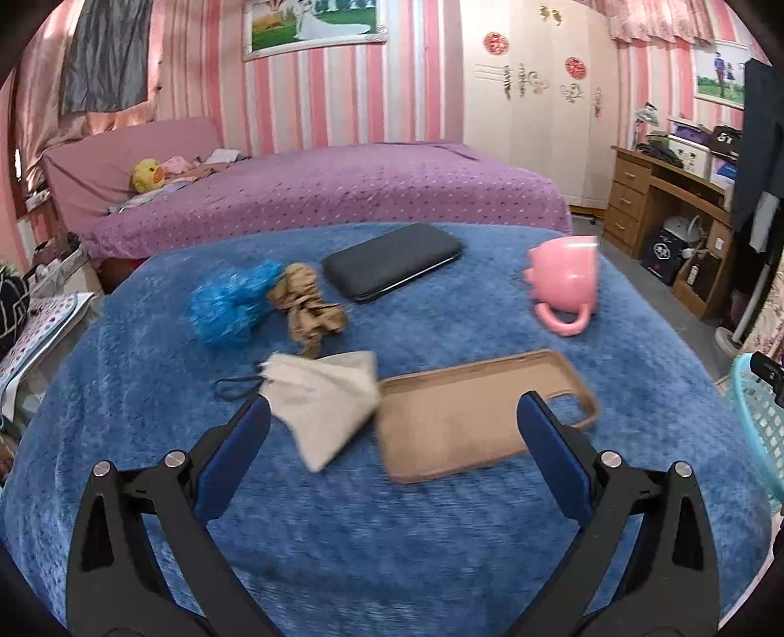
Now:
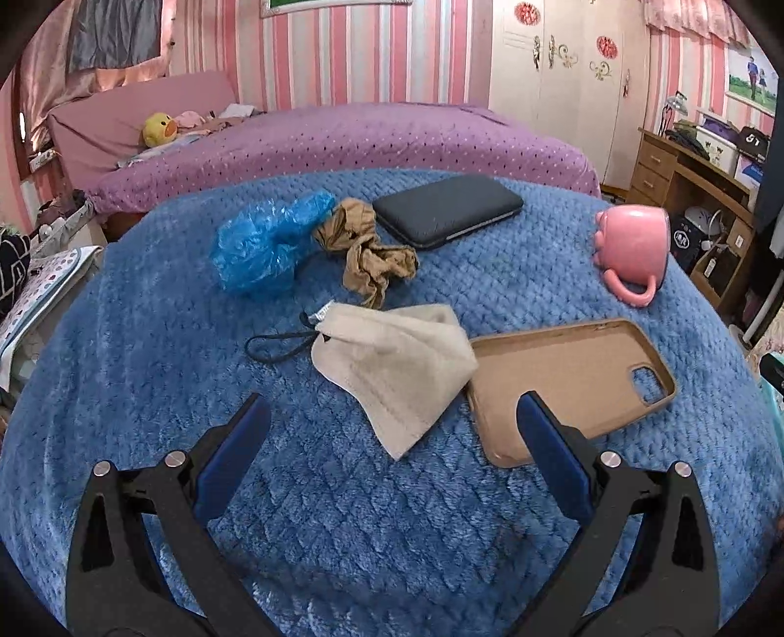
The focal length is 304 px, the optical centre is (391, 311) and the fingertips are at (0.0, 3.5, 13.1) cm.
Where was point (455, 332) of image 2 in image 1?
[365, 375]
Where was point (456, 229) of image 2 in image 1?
[394, 280]
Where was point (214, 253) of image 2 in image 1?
[189, 313]
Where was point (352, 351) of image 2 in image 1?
[287, 391]
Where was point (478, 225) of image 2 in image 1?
[416, 274]
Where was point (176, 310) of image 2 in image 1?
[161, 358]
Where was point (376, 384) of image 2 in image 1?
[303, 416]
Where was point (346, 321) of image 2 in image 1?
[284, 367]
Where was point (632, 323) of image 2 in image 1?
[556, 353]
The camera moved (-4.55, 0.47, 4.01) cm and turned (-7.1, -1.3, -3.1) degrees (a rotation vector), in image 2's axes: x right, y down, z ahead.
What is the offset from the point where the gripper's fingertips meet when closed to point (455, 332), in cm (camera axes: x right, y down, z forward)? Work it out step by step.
Match in image 1: (365, 375)
Lens distortion: small
Without the rotation = (365, 375) rotated by (7.1, 1.3, 3.1) degrees = (370, 335)
Shift in x = 370 - 455 = -85 px
Pixels from centre = 370 - 391 = -21 px
Depth = (focal length * move right - pixels from centre * move ahead) / shift = (304 * (-4.55) - (-21) * 4.01) / (-85) = (-1383.2 - (-84.21)) / (-85) = -1298.99 / (-85) = 15.3 cm
Right of the camera = (x - centre x) * depth / focal length = (455 - 391) * 15.3 / 304 = 3.2 cm
Down from the camera = (y - centre y) * depth / focal length = (332 - 311) * 15.3 / 304 = 1.1 cm
Offset = (right, down, depth) - fingertips = (3.2, 1.1, 15.3) - (0.0, 3.5, 13.1) = (3.2, -2.4, 2.2) cm
If I closed now, would that point be between the fingertips? no
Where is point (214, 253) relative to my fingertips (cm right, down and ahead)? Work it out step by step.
Match in image 1: (189, 313)
Lens distortion: too large to triangulate
Estimated depth: about 18.6 cm
Right of the camera: about -12.5 cm
Down from the camera: about -4.2 cm
Offset = (right, down, depth) - fingertips = (-12.5, -4.2, 18.6) - (0.0, 3.5, 13.1) = (-12.5, -7.7, 5.5) cm
If I closed now, would that point be between the fingertips? no
